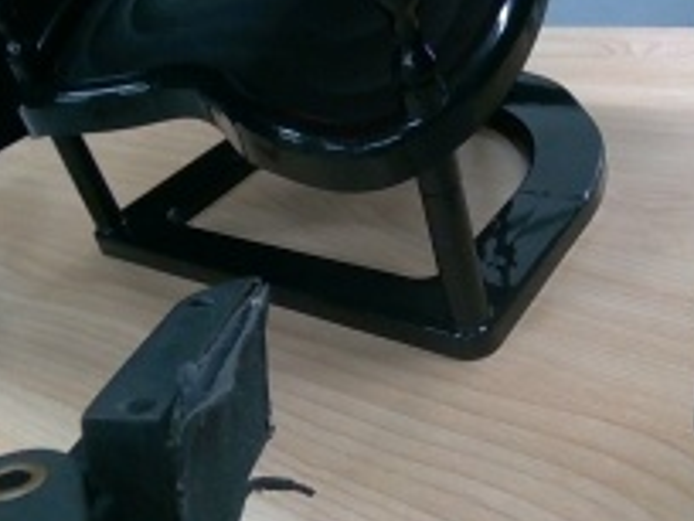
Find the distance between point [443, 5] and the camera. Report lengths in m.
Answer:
0.269
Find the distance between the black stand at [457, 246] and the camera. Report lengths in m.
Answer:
0.274
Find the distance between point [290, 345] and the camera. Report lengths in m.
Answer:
0.338
